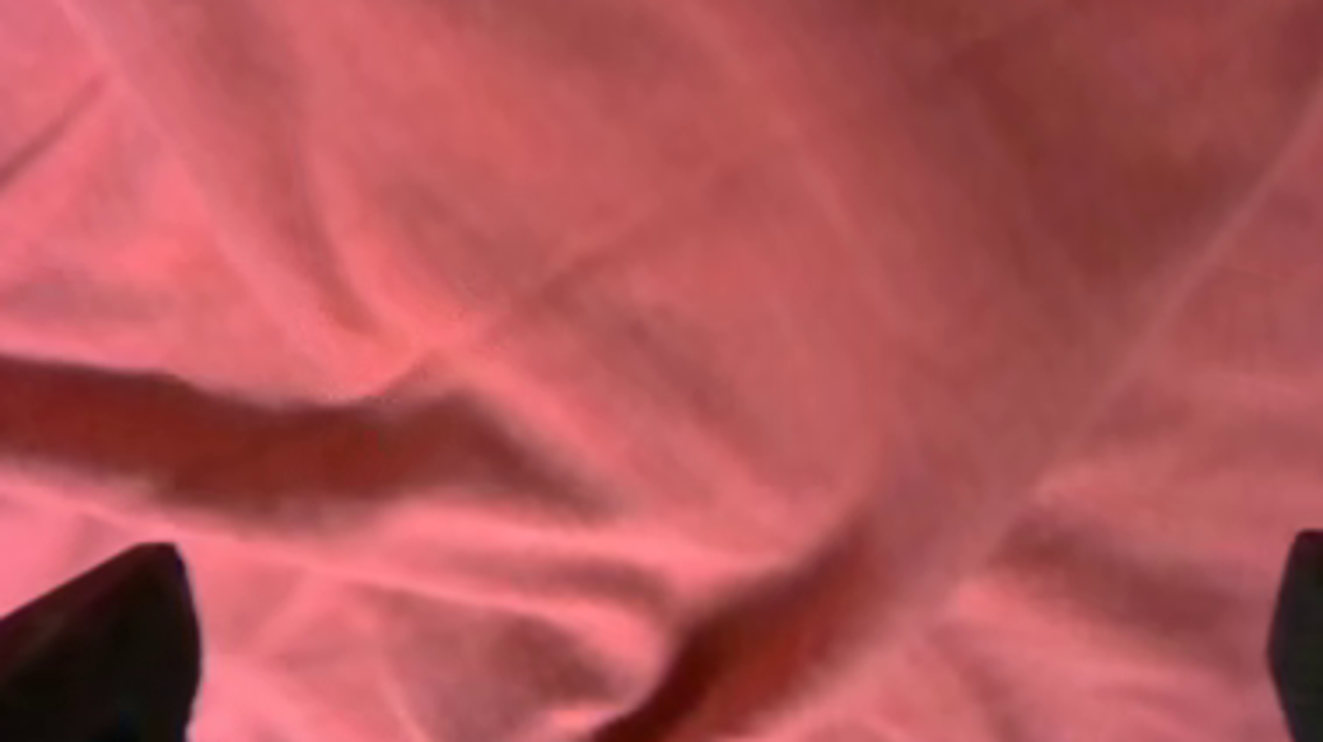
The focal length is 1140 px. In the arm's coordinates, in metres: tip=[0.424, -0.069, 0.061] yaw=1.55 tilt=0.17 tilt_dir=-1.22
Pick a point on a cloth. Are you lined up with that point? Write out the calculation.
Cloth: pixel (701, 131)
Where the gripper would land: (808, 231)
Error right in the picture ≈ -0.014 m
Error up in the picture ≈ 0.014 m
Picture right, in the arm's axes = (cos(yaw), sin(yaw)) = (cos(1.55), sin(1.55)) = (0.021, 1.000)
Picture up, in the arm's axes = (-sin(yaw), cos(yaw)) = (-1.000, 0.021)
Move = error right × picture right + error up × picture up = -0.014 × (0.021, 1.000) + 0.014 × (-1.000, 0.021) = (-0.014, -0.014) m
New position = tip + move = (0.424, -0.069) + (-0.014, -0.014) = (0.410, -0.083) m
Length of the move = √((-0.014)² + (-0.014)²) = 0.01980 m
Lined up (within 0.02 m)? 0.01980 < 0.02, so yes
